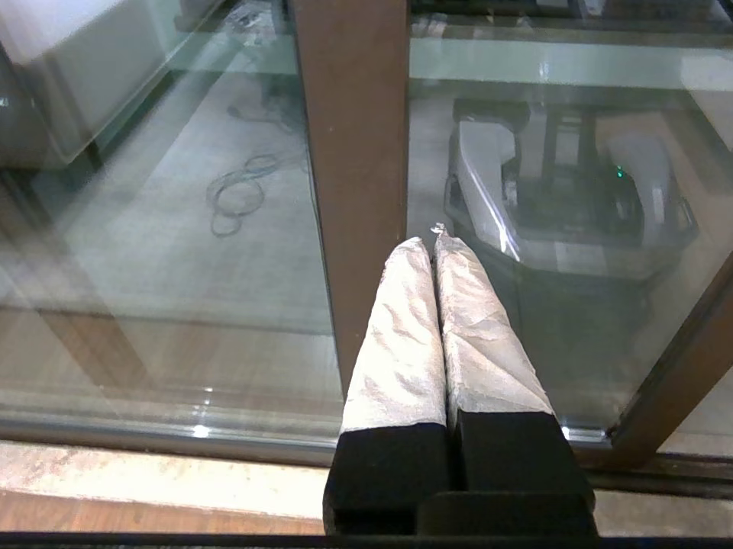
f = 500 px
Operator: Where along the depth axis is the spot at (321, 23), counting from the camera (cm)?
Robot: The depth is 33.2cm.
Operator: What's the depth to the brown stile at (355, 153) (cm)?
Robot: Depth: 40.4cm.
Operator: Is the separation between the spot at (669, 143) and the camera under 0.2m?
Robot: no
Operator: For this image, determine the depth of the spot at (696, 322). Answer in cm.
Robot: Maybe 61.8cm.
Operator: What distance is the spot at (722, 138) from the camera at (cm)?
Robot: I'd estimate 44.2cm.
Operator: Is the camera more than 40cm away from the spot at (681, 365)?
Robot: yes
